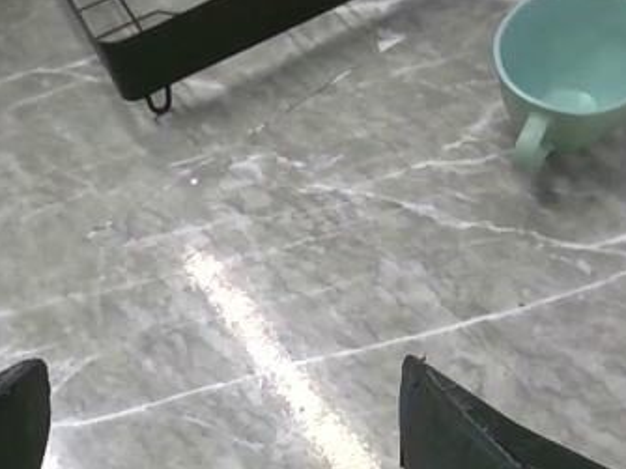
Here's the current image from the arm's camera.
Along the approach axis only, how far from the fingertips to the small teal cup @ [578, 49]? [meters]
0.295m or so.
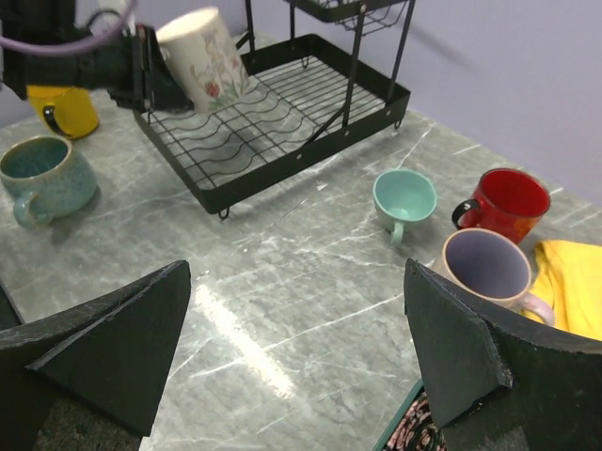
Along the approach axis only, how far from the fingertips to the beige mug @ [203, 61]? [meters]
0.399m or so.
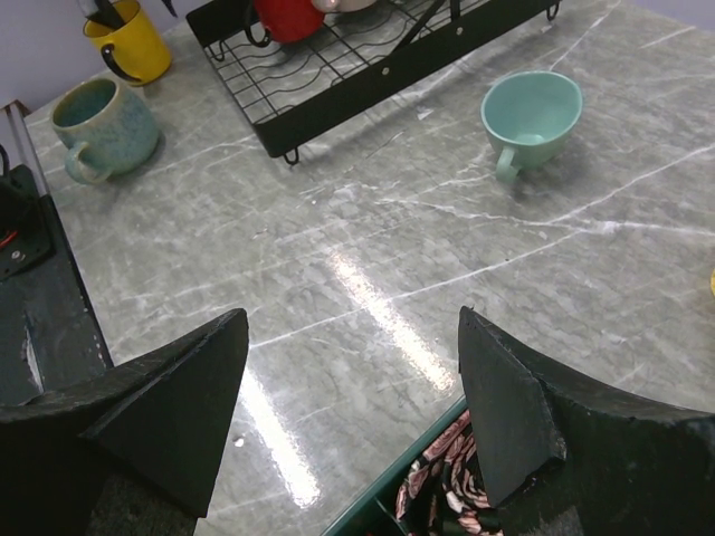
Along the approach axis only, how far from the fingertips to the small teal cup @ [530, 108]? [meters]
0.312m or so.
